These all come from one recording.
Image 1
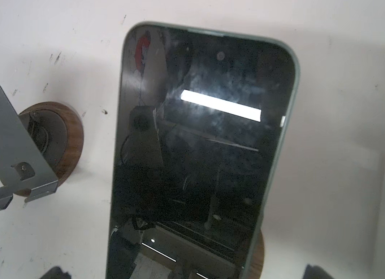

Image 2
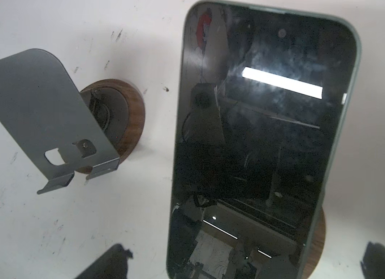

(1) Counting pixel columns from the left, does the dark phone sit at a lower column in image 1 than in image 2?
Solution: Yes
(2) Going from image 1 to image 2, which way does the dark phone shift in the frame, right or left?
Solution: Right
